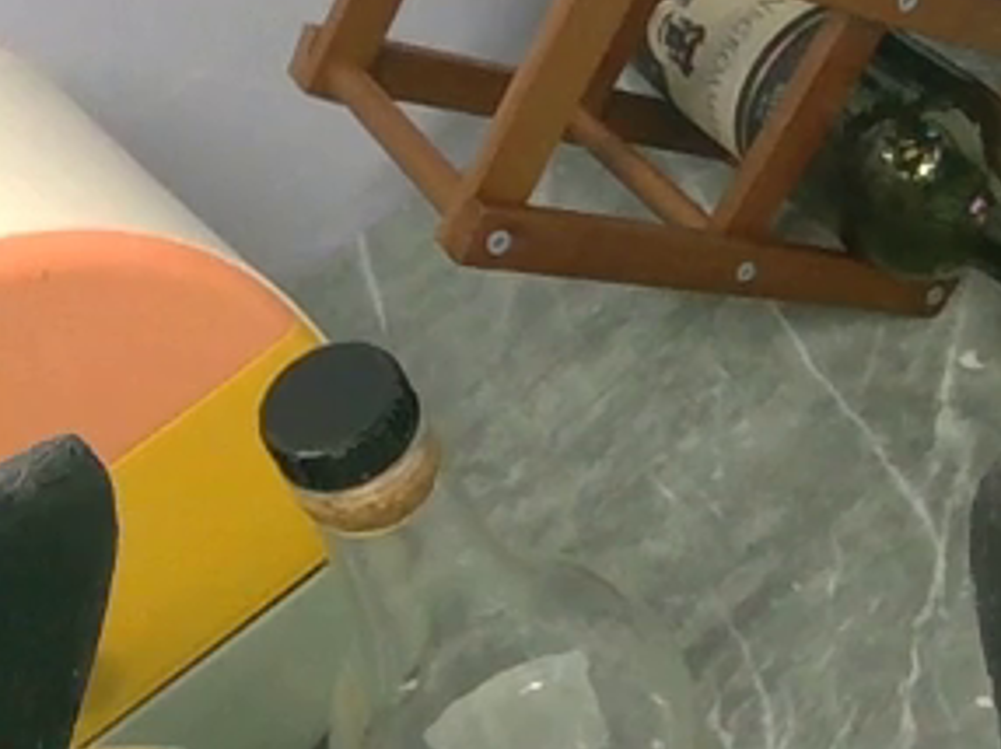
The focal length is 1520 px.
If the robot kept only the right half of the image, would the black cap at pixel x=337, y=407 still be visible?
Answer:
No.
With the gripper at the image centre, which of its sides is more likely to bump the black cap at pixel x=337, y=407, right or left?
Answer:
Left.
